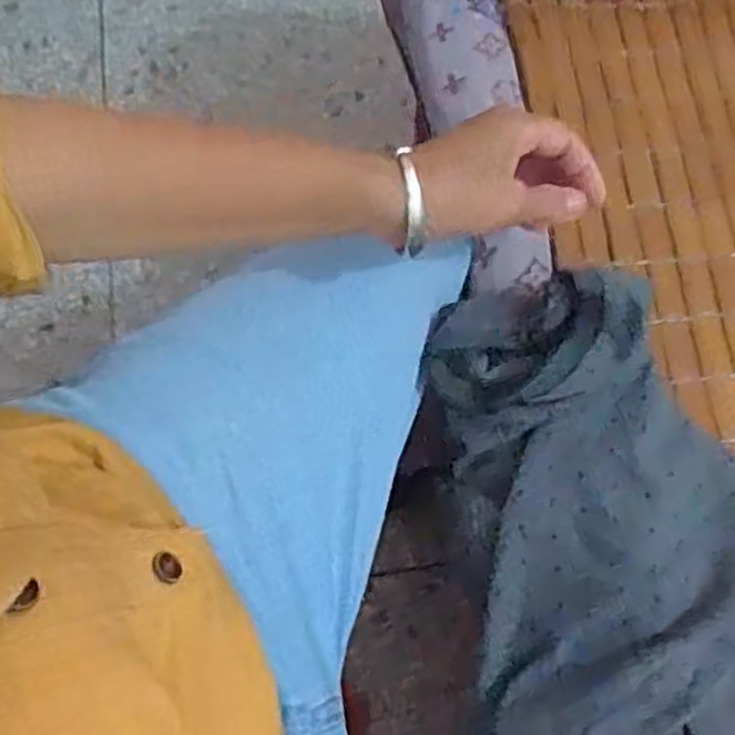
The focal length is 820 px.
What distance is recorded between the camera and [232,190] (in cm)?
37.4

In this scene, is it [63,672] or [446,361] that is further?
[446,361]

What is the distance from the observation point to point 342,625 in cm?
43.5

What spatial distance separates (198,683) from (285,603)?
10.9cm

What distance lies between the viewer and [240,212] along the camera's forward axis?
0.381 meters

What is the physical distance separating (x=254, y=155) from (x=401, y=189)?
7.1 centimetres

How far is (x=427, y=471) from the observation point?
1.595 feet

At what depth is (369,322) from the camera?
0.488 metres

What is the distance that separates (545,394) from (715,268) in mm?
152

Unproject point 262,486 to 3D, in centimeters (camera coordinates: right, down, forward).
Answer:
(-5.4, 6.2, 43.6)

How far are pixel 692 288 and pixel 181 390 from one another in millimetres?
322

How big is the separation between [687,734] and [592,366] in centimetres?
20.0

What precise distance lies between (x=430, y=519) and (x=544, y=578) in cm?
7.3

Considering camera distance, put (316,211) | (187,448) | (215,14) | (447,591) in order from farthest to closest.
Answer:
1. (215,14)
2. (447,591)
3. (187,448)
4. (316,211)

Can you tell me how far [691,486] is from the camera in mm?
450

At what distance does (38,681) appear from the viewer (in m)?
0.252

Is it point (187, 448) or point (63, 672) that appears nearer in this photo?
point (63, 672)

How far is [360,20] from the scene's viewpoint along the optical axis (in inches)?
48.06

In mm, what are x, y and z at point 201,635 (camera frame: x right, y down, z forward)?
(-62, 101, 317)

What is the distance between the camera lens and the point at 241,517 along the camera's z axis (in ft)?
1.401

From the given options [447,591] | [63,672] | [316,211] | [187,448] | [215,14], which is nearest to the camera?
[63,672]

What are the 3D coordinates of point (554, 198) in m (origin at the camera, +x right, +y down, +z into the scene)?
(0.099, -0.089, 0.425)

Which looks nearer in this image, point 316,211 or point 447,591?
point 316,211
